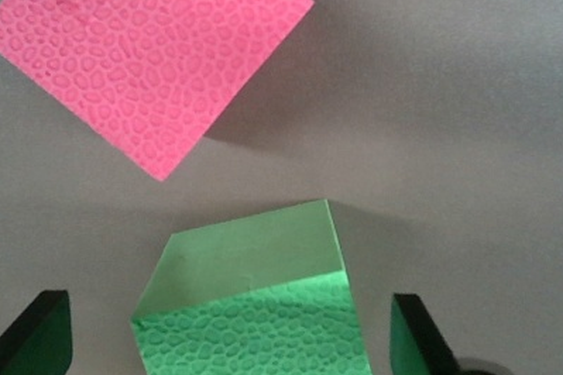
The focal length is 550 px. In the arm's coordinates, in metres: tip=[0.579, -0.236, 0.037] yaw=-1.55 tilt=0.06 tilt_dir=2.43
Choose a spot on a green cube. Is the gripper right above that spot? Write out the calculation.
Green cube: pixel (258, 337)
Where the gripper would land: (229, 324)
Error right in the picture ≈ 0.010 m
Error up in the picture ≈ 0.007 m (as if seen from straight overhead; perspective puts the point's pixel below the landing spot)
Picture right, in the arm's axes = (cos(yaw), sin(yaw)) = (cos(-1.55), sin(-1.55)) = (0.021, -1.000)
Picture up, in the arm's axes = (-sin(yaw), cos(yaw)) = (1.000, 0.021)
Move = error right × picture right + error up × picture up = 0.010 × (0.021, -1.000) + 0.007 × (1.000, 0.021) = (0.007, -0.010) m
New position = tip + move = (0.579, -0.236) + (0.007, -0.010) = (0.586, -0.246) m
Distance to move = √(0.007² + (-0.010)²) = 0.012 m
Lined up (within 0.02 m)? 0.012 < 0.02, so yes
